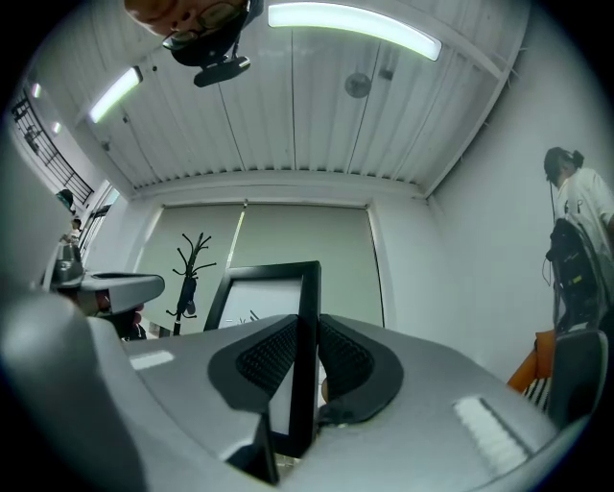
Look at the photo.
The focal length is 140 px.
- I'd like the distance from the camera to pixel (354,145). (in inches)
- ~56.7 inches
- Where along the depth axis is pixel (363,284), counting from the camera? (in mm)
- ~1455 millimeters
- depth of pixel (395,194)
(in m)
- ~1.787 meters
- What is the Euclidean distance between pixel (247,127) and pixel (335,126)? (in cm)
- ~96.0 centimeters
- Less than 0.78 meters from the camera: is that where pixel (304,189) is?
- No
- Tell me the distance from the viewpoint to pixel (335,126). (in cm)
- ~126.7 centimeters
